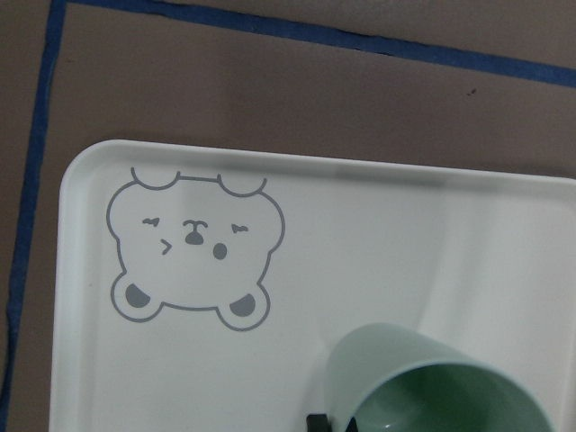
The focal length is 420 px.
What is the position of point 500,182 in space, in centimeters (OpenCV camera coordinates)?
(11.9, -1.8, 23.3)

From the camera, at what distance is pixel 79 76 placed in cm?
23.8

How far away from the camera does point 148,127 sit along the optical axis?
0.783ft

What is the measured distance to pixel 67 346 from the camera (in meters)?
0.24

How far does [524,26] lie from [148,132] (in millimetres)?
221

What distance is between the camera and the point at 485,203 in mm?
237

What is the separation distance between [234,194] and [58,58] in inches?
5.01

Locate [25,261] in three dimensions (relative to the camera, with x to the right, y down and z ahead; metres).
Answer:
(-0.155, 0.028, 0.245)

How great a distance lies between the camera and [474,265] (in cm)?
23.9

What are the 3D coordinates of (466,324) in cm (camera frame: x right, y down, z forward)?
(10.3, 6.4, 24.2)

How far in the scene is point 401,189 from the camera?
237mm

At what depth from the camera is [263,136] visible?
238 millimetres

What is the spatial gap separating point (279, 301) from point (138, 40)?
170 mm

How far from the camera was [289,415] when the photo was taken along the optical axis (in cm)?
24.7

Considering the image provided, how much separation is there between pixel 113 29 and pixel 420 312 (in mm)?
240

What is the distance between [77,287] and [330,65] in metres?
0.19

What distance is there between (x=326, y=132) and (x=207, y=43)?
84 millimetres

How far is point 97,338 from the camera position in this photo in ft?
0.80
